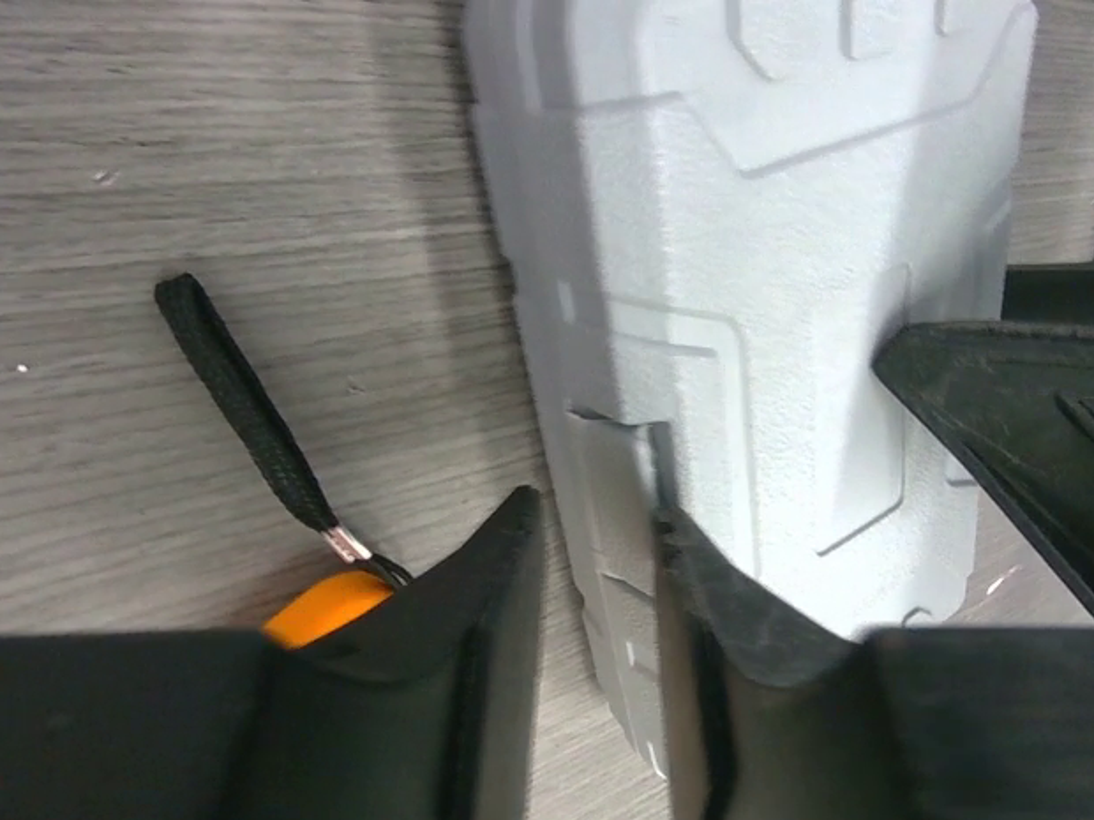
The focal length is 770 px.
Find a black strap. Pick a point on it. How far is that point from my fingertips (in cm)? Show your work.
Where the fingertips would meet: pixel (594, 519), depth ≈ 14.9 cm
Black strap: pixel (191, 318), depth ≈ 12.5 cm
Forward = object depth − fingertip depth = 12.5 − 14.9 = -2.4 cm
Right of the fingertips ≈ -6.6 cm
Down from the fingertips ≈ -3.6 cm
Distance = √(forward² + right² + down²) = √((-2.4)² + (-6.6)² + (-3.6)²) = 7.9 cm
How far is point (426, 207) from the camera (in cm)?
14.7
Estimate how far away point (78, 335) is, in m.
0.122
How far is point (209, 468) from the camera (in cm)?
14.1
